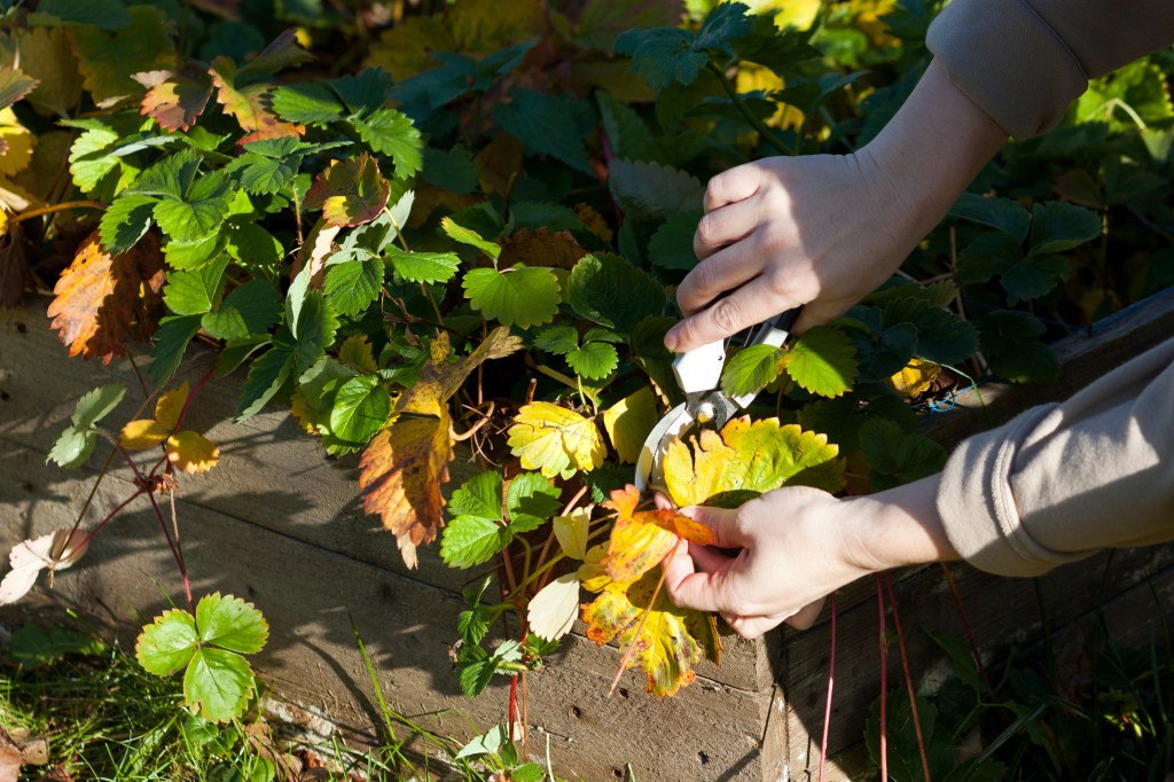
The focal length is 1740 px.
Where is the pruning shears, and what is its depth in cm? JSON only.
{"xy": [703, 396], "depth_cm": 95.5}
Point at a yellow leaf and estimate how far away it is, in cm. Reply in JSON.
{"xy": [749, 462], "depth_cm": 94.1}
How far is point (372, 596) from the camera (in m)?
1.099
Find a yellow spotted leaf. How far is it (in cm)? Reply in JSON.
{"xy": [421, 446], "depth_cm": 93.8}
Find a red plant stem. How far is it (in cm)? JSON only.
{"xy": [883, 686], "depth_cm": 96.7}
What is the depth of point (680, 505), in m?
0.934
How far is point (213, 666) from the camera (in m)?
1.064
